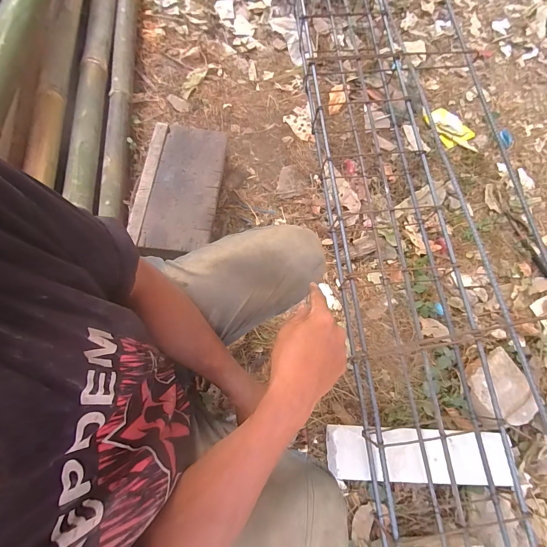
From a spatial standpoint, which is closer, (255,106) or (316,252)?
(316,252)

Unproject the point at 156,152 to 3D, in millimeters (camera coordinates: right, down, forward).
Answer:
(-290, -300, 797)

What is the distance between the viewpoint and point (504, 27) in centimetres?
113.3

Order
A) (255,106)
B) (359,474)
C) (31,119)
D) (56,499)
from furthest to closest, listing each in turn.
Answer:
1. (255,106)
2. (31,119)
3. (359,474)
4. (56,499)

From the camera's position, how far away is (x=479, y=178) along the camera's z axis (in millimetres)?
938

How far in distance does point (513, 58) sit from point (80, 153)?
142.8cm

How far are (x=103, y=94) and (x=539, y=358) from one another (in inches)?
52.85

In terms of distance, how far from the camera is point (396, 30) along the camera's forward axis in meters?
1.108

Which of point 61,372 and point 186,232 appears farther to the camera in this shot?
point 186,232

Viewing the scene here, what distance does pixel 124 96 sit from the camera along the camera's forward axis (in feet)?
2.890

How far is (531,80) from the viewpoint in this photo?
108.2 cm

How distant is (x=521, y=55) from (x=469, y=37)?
0.192 meters

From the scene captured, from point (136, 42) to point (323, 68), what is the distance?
1.981ft

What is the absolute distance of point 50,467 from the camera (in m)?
0.206

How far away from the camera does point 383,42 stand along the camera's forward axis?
108.3cm

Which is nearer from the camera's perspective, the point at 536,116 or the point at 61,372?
the point at 61,372

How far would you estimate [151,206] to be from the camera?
29.45 inches

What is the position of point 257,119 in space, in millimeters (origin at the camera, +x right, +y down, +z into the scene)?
(-49, -480, 993)

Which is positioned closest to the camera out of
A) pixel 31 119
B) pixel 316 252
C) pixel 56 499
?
pixel 56 499

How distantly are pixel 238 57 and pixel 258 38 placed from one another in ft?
0.362

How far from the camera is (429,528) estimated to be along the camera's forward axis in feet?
2.097

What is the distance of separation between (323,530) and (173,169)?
759mm

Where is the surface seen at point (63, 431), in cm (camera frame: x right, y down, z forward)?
(-14.4, 10.9, 21.8)
